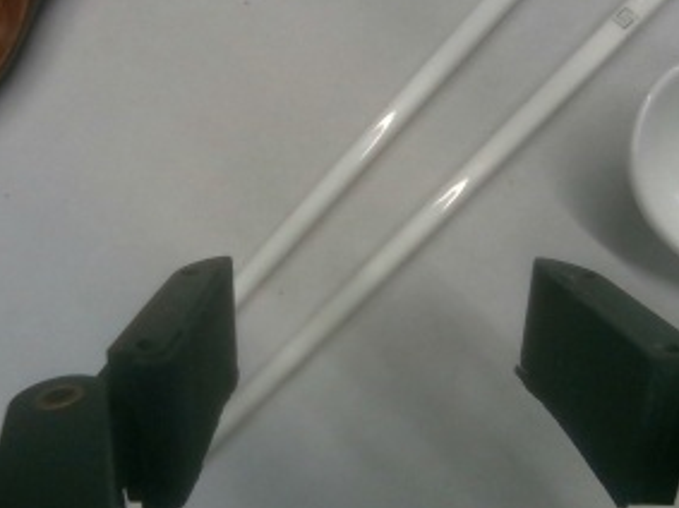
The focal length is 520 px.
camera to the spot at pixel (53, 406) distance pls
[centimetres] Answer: Approximately 6.4 centimetres.
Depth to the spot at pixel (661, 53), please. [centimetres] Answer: About 13.9 centimetres.
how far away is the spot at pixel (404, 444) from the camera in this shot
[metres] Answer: Somewhere near 0.129 metres.
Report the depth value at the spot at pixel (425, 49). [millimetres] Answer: Around 142 millimetres.
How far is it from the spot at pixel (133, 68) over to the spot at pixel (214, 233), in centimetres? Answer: Around 5.3 centimetres.
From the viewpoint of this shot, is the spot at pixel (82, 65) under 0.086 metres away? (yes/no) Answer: No
